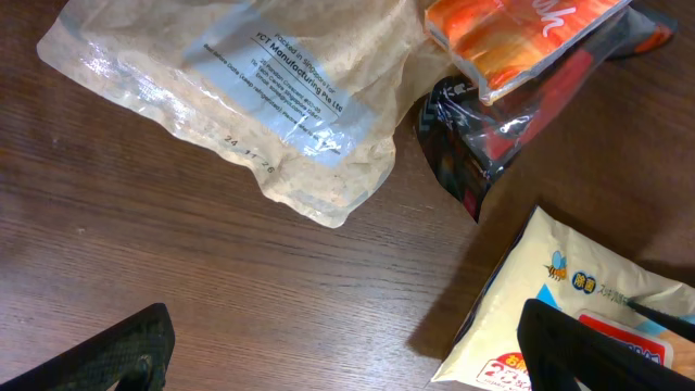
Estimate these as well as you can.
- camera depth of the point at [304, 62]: 13.5 cm
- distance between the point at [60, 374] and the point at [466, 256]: 20.8 cm
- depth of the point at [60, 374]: 6.1 cm
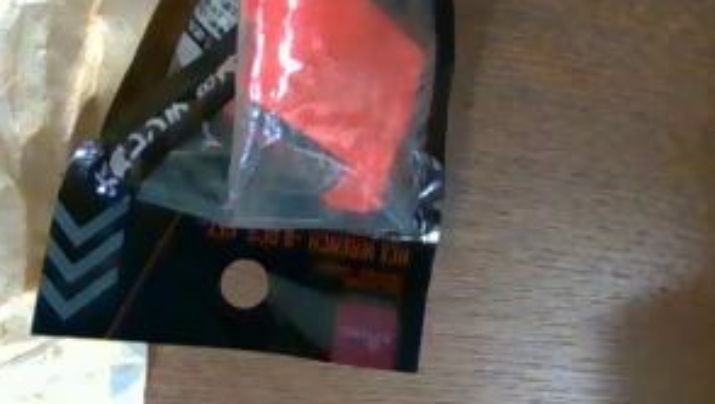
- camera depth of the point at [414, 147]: 15.1 cm
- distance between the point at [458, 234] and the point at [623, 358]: 5.5 cm
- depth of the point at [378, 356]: 17.4 cm
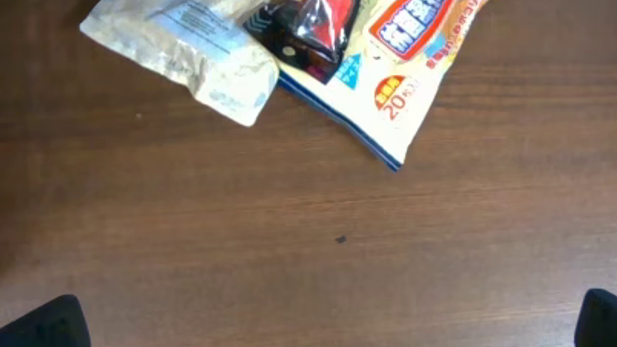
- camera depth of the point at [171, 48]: 39.1 cm
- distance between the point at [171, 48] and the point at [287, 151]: 12.2 cm
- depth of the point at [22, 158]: 40.3 cm
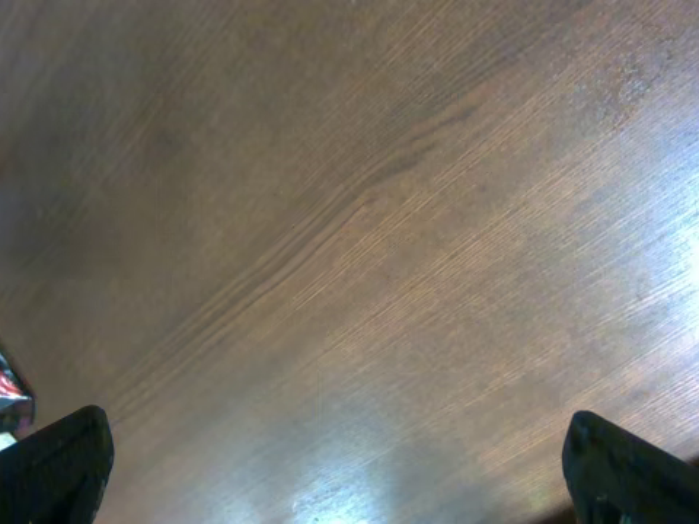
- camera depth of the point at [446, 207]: 36.0 cm
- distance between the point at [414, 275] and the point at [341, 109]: 14.1 cm
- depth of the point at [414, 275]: 38.0 cm
